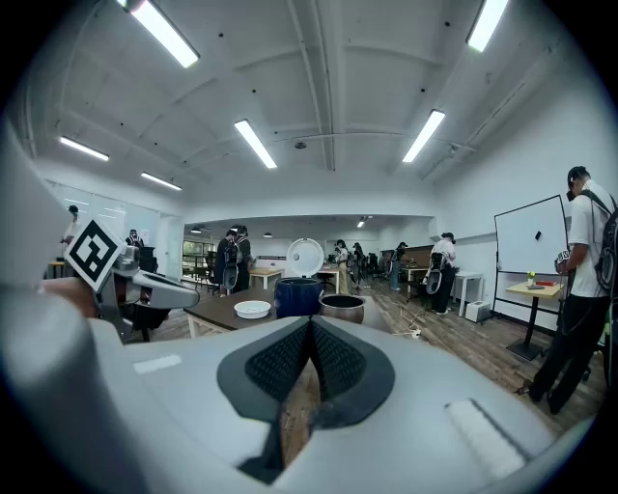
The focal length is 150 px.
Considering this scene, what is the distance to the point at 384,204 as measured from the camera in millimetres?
3314

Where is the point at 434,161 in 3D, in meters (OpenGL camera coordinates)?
(2.819, 1.904, -2.459)

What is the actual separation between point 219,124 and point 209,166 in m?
1.759

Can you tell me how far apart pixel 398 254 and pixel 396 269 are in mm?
477

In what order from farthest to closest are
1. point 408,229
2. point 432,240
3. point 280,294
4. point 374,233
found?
1. point 374,233
2. point 408,229
3. point 432,240
4. point 280,294

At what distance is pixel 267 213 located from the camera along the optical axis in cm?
386.8

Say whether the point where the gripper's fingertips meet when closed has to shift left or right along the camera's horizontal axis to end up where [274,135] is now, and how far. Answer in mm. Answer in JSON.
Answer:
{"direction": "left", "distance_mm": 757}

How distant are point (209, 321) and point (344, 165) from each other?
13.305ft

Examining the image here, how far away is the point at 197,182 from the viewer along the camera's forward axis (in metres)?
4.386

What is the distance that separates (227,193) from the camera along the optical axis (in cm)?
417.2

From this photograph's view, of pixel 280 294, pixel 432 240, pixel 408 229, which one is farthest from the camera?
pixel 408 229

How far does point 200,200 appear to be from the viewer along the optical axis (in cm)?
441.5

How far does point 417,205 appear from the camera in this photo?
3129 mm

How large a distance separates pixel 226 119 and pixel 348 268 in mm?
4518

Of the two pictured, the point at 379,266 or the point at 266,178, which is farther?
the point at 379,266

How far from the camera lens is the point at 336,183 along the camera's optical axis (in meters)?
3.580

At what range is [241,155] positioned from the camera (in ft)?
10.774

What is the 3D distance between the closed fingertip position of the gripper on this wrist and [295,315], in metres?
0.689

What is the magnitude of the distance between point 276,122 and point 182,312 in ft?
13.093

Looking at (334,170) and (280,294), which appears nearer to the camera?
(280,294)

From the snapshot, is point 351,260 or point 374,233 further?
point 374,233

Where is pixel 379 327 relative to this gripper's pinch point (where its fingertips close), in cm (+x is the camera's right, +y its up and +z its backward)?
(34.3, -34.7, -50.4)

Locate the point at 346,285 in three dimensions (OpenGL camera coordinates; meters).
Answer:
(0.949, -1.067, -3.731)

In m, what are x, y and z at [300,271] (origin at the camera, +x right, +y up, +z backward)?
(-0.066, -0.185, -0.995)

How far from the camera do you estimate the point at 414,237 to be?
4204 millimetres

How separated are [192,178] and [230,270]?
13.481 feet

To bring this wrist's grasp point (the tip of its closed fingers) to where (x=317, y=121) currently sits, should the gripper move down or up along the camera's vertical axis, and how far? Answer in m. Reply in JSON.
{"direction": "up", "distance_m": 2.187}
